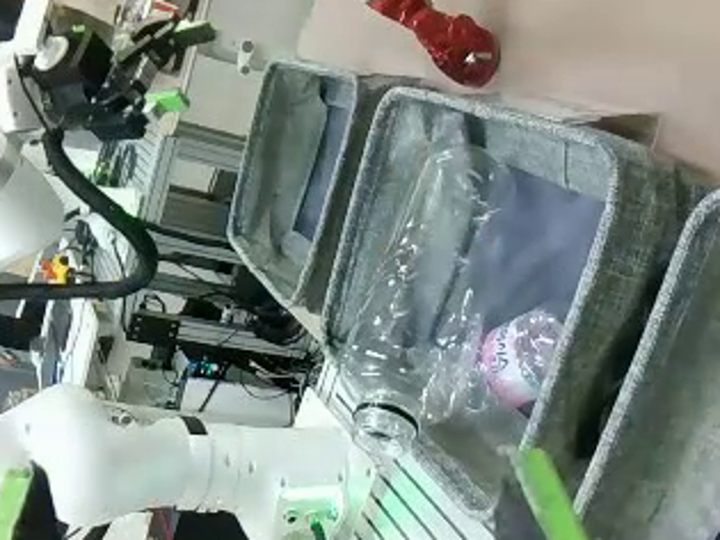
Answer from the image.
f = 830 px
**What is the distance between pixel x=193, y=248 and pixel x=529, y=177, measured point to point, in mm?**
1943

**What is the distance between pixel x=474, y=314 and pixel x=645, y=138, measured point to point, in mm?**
200

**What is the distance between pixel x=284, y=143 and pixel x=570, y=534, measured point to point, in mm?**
868

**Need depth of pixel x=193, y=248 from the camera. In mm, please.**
2446

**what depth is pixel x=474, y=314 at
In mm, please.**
641

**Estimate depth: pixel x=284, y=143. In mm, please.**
957

